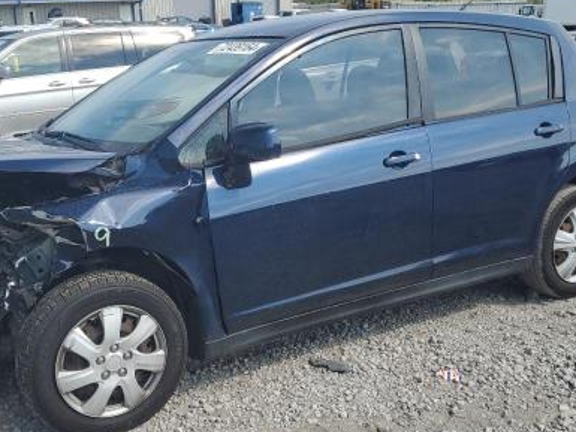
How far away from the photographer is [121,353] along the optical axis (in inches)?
130

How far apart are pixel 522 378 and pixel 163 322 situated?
1.87m

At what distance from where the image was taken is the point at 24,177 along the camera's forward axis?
3.20 meters

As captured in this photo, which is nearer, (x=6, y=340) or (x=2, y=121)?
(x=6, y=340)

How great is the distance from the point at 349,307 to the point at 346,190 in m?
0.63

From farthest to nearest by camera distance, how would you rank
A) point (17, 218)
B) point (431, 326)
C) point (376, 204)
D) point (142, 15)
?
1. point (142, 15)
2. point (431, 326)
3. point (376, 204)
4. point (17, 218)

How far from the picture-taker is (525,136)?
438 centimetres

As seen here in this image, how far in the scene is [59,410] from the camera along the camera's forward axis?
3196 millimetres

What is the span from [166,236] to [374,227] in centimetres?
111

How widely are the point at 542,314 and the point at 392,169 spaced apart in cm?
155

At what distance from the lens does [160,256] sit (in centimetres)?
337

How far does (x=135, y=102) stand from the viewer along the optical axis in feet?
13.3

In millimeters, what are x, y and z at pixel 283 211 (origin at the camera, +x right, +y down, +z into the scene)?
(-22, -21, 3563)

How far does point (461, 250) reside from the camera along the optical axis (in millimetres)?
4252

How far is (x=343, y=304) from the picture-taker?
3.89 metres

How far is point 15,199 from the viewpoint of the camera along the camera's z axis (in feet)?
10.8

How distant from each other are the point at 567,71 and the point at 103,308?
3.20 meters

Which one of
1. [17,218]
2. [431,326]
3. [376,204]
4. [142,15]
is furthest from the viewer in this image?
[142,15]

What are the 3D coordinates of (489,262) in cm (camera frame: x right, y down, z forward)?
(118, 27, 442)

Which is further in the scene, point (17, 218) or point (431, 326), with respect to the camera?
point (431, 326)

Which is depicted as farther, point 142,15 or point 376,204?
point 142,15

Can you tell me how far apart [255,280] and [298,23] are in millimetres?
1453

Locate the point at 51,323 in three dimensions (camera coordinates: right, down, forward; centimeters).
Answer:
(-100, 45, 311)
